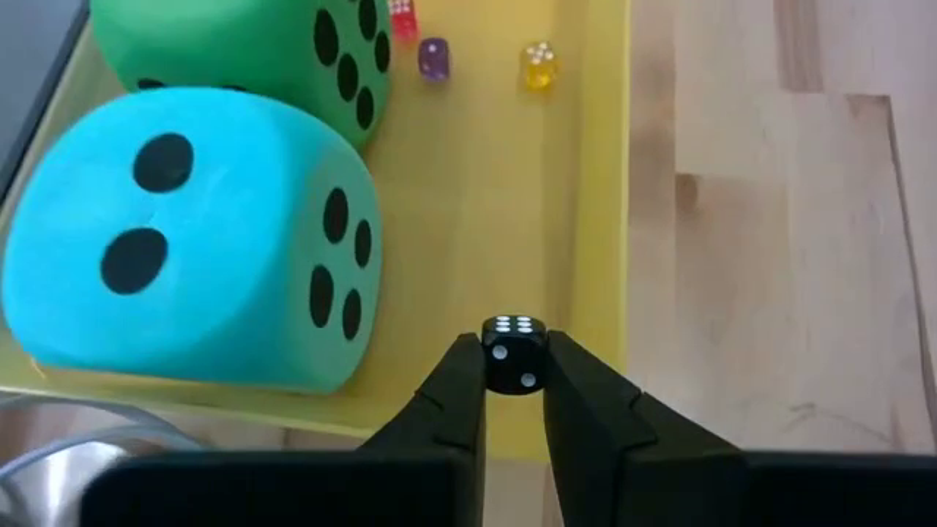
In camera coordinates, the green die at 297,51 has a depth of 147 millimeters.
The estimated width of the small black die at 513,331 is 12 millimeters.
The depth of the yellow tray at 495,160 is 202 millimeters.
